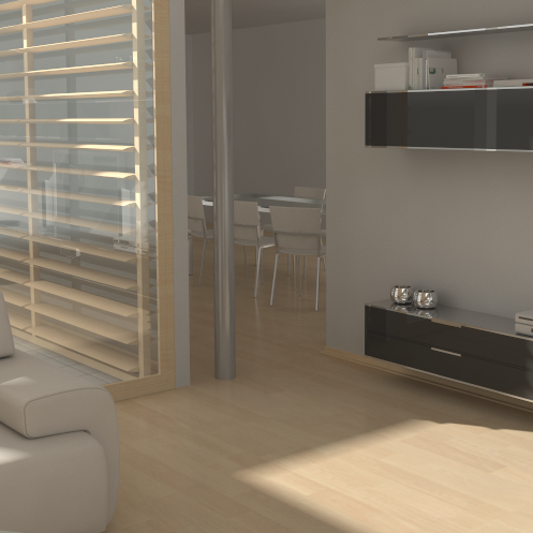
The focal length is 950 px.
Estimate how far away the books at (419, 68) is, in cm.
516.7
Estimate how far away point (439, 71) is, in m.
5.09
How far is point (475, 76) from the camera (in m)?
4.87
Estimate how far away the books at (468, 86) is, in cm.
487.6
